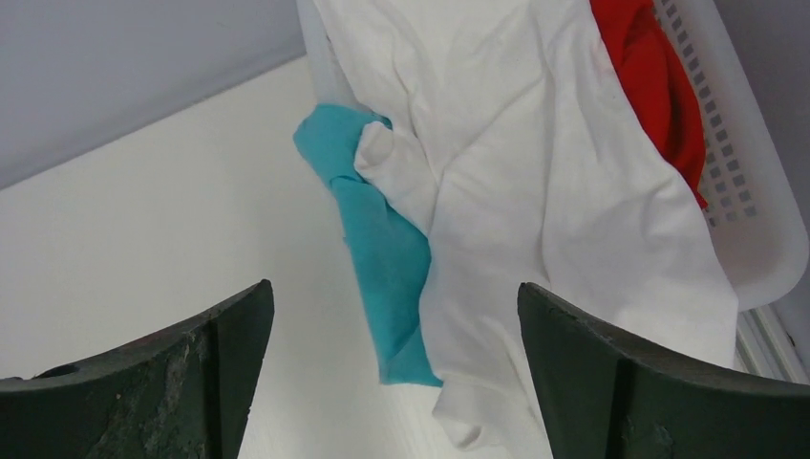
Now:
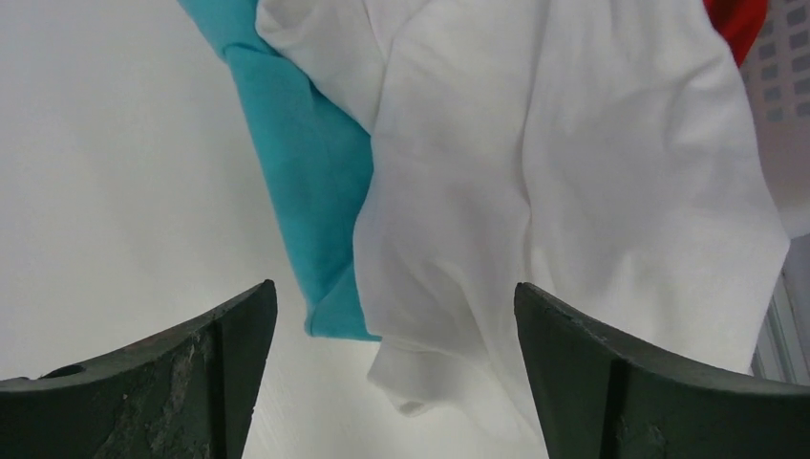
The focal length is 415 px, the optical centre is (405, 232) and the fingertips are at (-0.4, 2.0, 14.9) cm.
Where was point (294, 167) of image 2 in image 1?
[375, 259]
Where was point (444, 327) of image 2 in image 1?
[491, 368]
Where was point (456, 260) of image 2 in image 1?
[497, 318]
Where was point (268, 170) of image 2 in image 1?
[357, 262]
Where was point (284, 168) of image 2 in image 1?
[368, 260]
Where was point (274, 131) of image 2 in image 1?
[363, 233]
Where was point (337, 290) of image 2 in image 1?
[407, 348]
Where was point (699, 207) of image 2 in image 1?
[671, 277]
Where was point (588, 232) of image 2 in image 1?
[593, 298]
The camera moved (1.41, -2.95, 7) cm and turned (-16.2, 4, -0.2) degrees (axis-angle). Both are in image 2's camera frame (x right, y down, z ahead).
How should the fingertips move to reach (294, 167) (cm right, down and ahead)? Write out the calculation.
Match in image 1: (375, 259)
Lens distortion: small
With the camera's turn undone = (375, 259) rotated by (16.2, -4, 0.2) degrees = (345, 140)
Parallax in x = 345 − 294 = 51 px
Pixels from centre = 345 − 405 = -60 px
Depth = (focal length × move right − pixels from centre × move ahead) / parallax = (415 × 1.41 − (-60) × 7) / 51 = (585.15 − (-420)) / 51 = 1005.15 / 51 = 19.7 cm
Right of the camera = (x − centre x) × depth / focal length = (294 − 405) × 19.7 / 415 = -5.3 cm
Down from the camera = (y − centre y) × depth / focal length = (167 − 232) × 19.7 / 415 = -3.1 cm
Offset = (right, down, depth) − fingertips = (-5.3, -3.1, 19.7) − (-0.4, 2.0, 14.9) = (-4.9, -5.1, 4.8) cm
Between the fingers? no
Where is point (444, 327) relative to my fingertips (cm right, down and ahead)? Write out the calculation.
Match in image 1: (491, 368)
Lens distortion: small
With the camera's turn undone = (491, 368) rotated by (16.2, -4, 0.2) degrees = (457, 245)
Parallax in y = 245 − 327 = -82 px
Pixels from centre = 245 − 232 = 13 px
Depth = (focal length × move down − pixels from centre × move ahead) / parallax = (415 × (-2.95) − 13 × 7) / (-82) = (-1224.25 − 91) / (-82) = -1315.25 / (-82) = 16.0 cm
Right of the camera = (x − centre x) × depth / focal length = (444 − 405) × 16.0 / 415 = 1.5 cm
Down from the camera = (y − centre y) × depth / focal length = (327 − 232) × 16.0 / 415 = 3.7 cm
Offset = (right, down, depth) − fingertips = (1.5, 3.7, 16.0) − (-0.4, 2.0, 14.9) = (1.9, 1.7, 1.1) cm
Between the fingers? no
